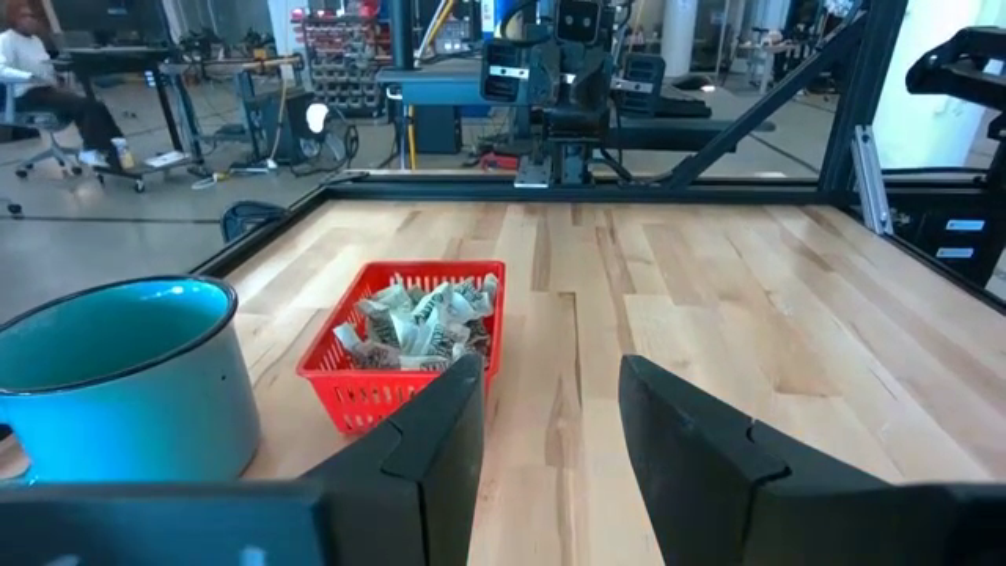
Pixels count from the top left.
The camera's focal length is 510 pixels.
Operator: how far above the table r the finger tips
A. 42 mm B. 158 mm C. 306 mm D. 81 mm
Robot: B
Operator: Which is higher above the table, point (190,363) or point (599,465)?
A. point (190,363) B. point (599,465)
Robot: A
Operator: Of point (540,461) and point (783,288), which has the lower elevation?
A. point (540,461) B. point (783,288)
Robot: B
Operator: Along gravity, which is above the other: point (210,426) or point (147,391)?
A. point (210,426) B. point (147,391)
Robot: B
